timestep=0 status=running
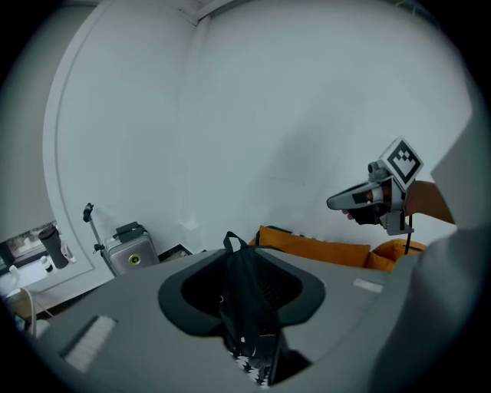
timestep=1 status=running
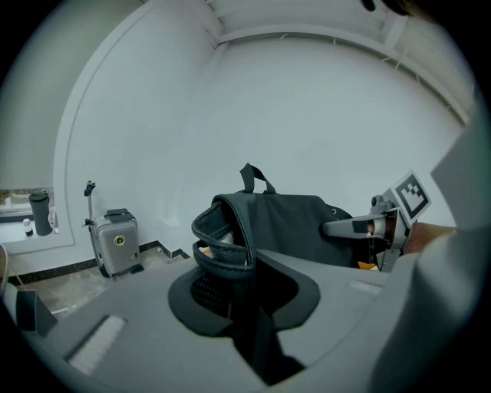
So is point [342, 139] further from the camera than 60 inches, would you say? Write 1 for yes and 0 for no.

0

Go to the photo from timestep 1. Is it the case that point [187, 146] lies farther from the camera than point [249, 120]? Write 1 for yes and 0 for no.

1

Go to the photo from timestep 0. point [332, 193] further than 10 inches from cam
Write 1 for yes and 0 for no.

1

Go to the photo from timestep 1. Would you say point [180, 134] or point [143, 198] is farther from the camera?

point [180, 134]

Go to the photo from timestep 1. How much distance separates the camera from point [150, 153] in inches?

35.0 inches

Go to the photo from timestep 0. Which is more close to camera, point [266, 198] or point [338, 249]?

point [338, 249]

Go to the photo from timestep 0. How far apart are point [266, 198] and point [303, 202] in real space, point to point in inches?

8.3 inches

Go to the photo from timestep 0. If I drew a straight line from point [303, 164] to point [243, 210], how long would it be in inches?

18.8 inches

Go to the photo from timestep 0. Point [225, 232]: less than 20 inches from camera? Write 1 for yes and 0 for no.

0

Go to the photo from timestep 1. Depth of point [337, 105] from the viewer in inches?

24.5 inches

